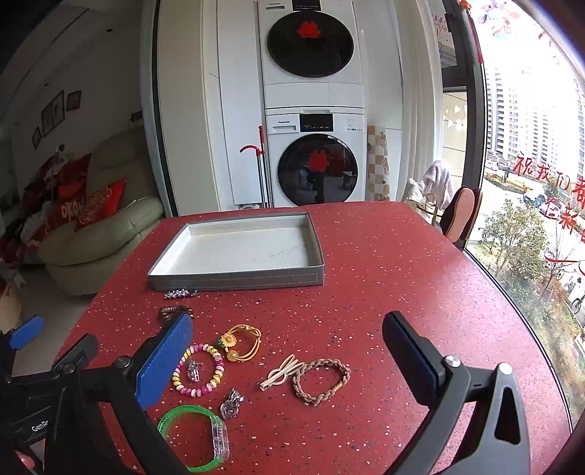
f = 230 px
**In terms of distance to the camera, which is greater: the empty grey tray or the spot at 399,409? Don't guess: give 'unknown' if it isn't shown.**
the empty grey tray

